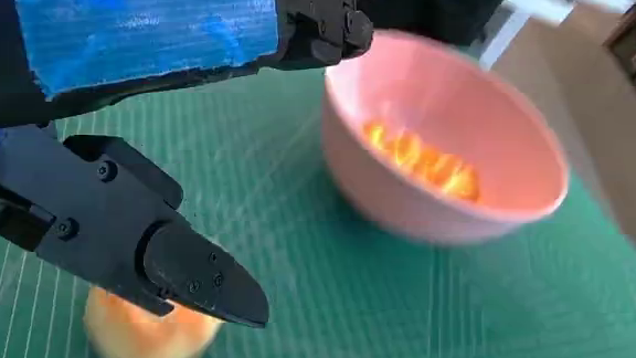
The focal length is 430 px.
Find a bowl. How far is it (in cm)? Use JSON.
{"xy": [413, 83], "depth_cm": 41.5}
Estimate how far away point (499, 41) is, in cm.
131.6
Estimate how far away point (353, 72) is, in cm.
37.7
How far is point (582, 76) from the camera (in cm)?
265.4
